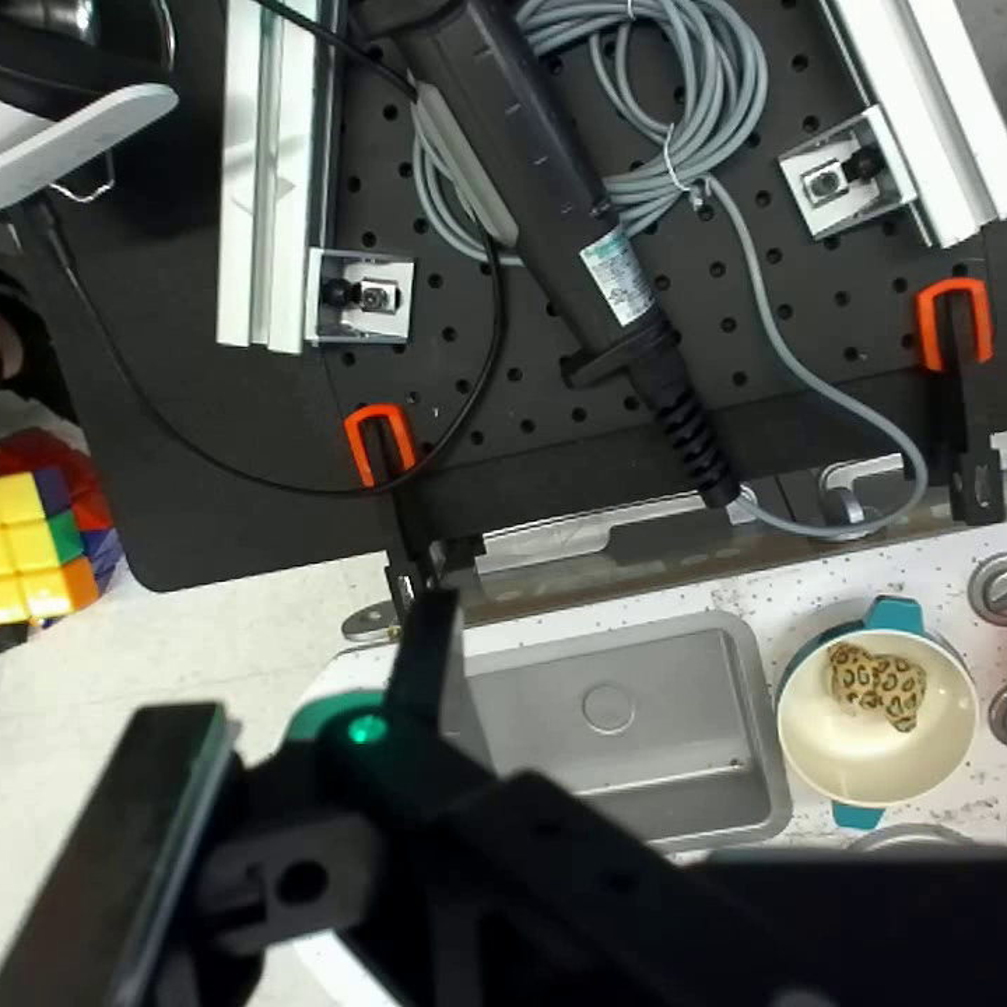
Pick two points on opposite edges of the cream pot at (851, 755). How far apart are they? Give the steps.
Real size ≈ 12.5 cm
Edges: (791, 766), (959, 657)
Apparent size = sqrt((959 - 791)^2 + (766 - 657)^2) = 200 px
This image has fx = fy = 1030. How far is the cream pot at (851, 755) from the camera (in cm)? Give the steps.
Distance from the camera = focal length * real size / apparent size = 1030 * 12.5 / 200 = 64.4 cm
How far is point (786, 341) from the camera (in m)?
0.50
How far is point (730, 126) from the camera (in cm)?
46.3
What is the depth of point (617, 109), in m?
0.47
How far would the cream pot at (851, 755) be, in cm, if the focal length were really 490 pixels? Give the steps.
Distance from the camera = focal length * real size / apparent size = 490 * 12.5 / 200 = 30.6 cm
